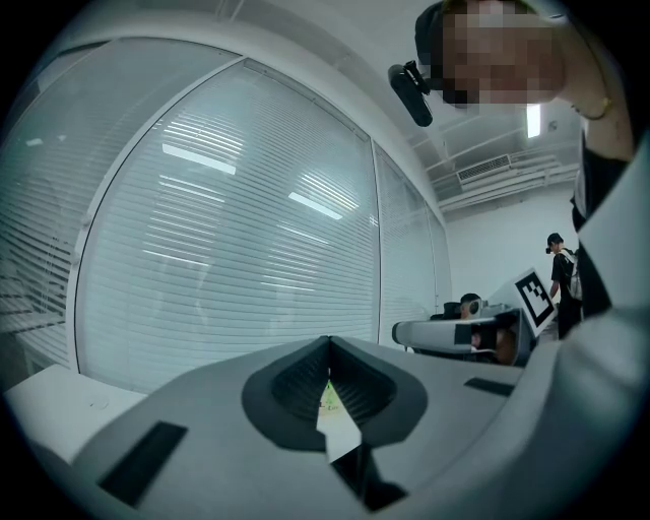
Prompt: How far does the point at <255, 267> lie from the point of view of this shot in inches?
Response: Around 16.7 inches

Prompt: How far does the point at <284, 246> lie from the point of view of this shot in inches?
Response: Around 19.4 inches

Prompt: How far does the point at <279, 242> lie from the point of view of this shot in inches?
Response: Around 19.0 inches

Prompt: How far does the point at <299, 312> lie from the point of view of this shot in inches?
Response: Around 19.3 inches

